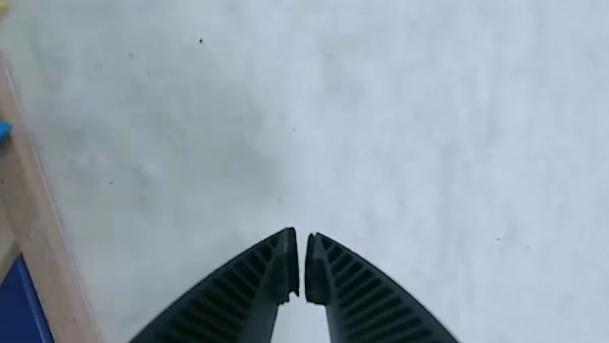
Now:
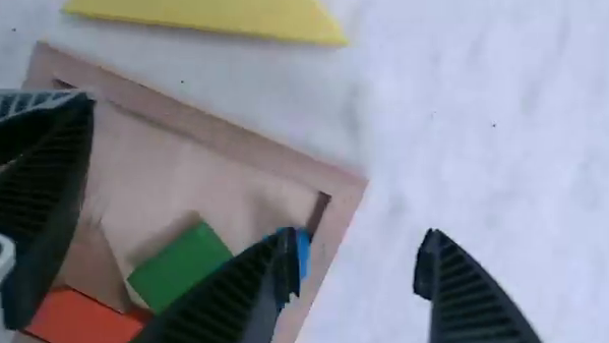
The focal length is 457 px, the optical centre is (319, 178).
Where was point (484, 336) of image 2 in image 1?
on the gripper
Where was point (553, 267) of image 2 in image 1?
[348, 183]
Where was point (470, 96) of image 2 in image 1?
[163, 16]
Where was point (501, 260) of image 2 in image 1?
[287, 193]
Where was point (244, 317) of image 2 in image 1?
on the gripper
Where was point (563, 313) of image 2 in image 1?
[383, 232]
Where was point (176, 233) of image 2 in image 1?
out of view
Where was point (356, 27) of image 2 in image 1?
out of view
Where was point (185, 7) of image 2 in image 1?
out of view
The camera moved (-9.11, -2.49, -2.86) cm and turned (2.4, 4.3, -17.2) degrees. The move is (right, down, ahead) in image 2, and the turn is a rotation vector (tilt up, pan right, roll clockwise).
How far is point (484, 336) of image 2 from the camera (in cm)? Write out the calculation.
Match in image 1: it moves with the camera, so can't triangulate
Depth: about 8.7 cm
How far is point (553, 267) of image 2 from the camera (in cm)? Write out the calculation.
Match in image 1: (348, 183)
Lens distortion: small
Without the rotation = (348, 183) rotated by (-2.4, -4.3, 17.2) degrees = (309, 205)
Parallax in x = 309 - 553 = -244 px
Pixels from centre = 309 - 319 = -10 px
Depth = (focal length * move right - pixels from centre * move ahead) / parallax = (457 * (-9.11) - (-10) * (-2.86)) / (-244) = (-4163.27 - 28.6) / (-244) = -4191.87 / (-244) = 17.2 cm
